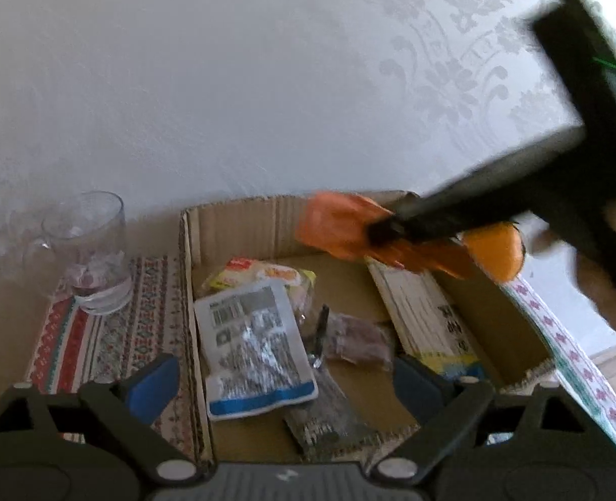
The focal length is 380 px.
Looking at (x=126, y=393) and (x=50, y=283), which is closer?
(x=126, y=393)

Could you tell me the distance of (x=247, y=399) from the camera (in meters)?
0.23

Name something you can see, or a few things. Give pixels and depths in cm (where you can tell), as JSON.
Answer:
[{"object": "orange fruit", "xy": [496, 252], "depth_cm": 38.8}, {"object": "silver-and-blue pouch", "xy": [254, 350], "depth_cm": 26.1}, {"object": "flat white-and-yellow pack", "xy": [428, 315], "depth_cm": 31.5}, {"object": "clear glass mug", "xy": [95, 254]}, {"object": "yellow packet", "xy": [260, 273], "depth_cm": 33.1}, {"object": "open cardboard box", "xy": [236, 219], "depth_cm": 35.9}]

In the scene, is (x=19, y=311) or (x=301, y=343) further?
(x=19, y=311)

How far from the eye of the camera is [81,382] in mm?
251

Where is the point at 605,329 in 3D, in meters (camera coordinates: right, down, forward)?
(0.905, 0.219, 0.849)

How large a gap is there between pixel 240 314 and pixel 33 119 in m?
0.27

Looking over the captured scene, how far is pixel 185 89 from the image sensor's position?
30.1cm

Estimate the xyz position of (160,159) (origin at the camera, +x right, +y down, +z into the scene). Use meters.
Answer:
(-0.139, -0.088, 0.329)

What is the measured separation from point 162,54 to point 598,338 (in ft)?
4.11

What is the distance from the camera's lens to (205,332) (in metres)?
0.28

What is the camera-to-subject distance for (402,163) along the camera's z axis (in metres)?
0.40

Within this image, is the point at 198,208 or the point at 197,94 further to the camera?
the point at 198,208

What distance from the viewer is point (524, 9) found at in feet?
1.03

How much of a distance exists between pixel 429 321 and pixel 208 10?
12.98 inches

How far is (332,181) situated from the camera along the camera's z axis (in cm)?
39.0

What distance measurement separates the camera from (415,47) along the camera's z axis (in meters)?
0.33

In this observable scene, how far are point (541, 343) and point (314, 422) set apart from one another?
0.18 metres
